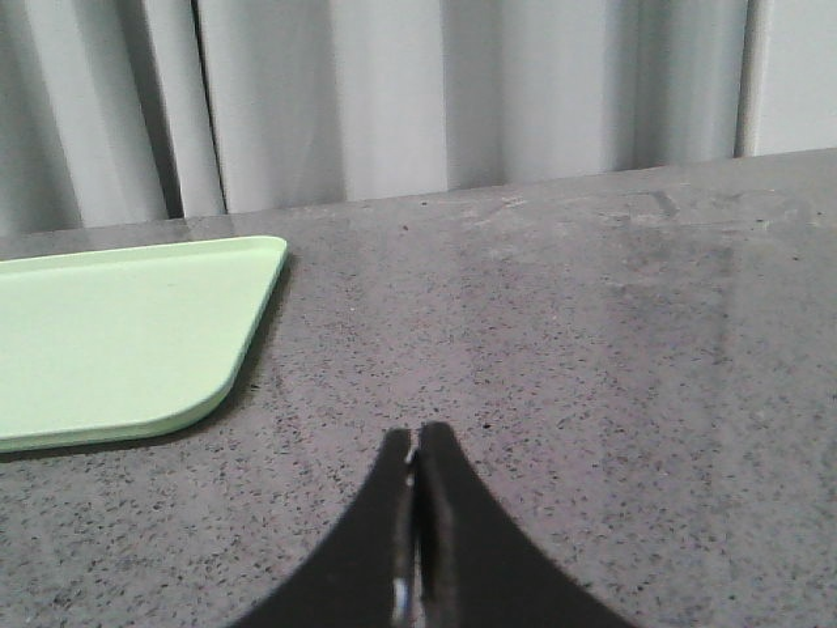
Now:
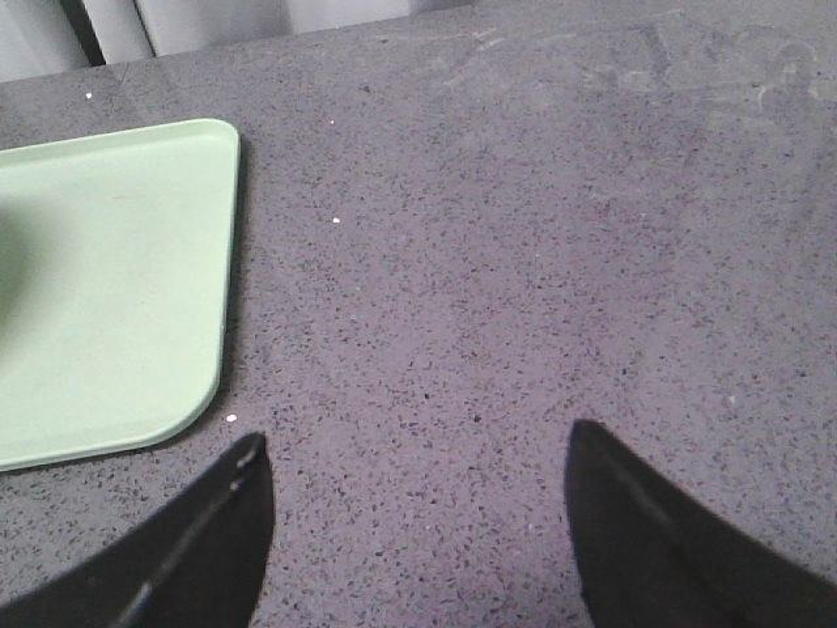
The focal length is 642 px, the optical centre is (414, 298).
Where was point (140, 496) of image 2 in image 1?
[125, 479]
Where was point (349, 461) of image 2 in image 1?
[349, 455]
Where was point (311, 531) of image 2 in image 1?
[298, 508]
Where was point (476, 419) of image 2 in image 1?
[486, 426]
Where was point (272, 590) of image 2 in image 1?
[245, 555]
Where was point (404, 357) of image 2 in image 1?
[416, 383]
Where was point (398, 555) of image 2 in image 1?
hidden
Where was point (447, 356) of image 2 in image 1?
[460, 383]
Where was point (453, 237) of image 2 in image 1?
[473, 308]
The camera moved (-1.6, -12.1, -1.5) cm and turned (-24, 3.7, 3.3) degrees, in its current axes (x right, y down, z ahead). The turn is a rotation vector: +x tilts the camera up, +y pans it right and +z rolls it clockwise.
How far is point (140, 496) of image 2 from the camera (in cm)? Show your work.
Match in image 1: (125, 479)
Lens distortion: small
With the camera's turn undone = (125, 479) rotated by (24, -3.7, -3.3) degrees = (87, 224)
Shift in y = 224 - 496 = -272 px
Pixels from centre = 224 - 298 = -74 px
Depth = (focal length * move down - pixels from centre * move ahead) / shift = (642 * (-12.1) - (-74) * (-1.5)) / (-272) = (-7768.2 - 111) / (-272) = -7879.2 / (-272) = 29.0 cm
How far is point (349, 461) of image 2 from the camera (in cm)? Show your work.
Match in image 1: (349, 455)
Lens distortion: small
With the camera's turn undone = (349, 455) rotated by (24, -3.7, -3.3) degrees = (309, 187)
Shift in y = 187 - 461 = -274 px
Pixels from centre = 187 - 298 = -111 px
Depth = (focal length * move down - pixels from centre * move ahead) / shift = (642 * (-12.1) - (-111) * (-1.5)) / (-274) = (-7768.2 - 166.5) / (-274) = -7934.7 / (-274) = 29.0 cm
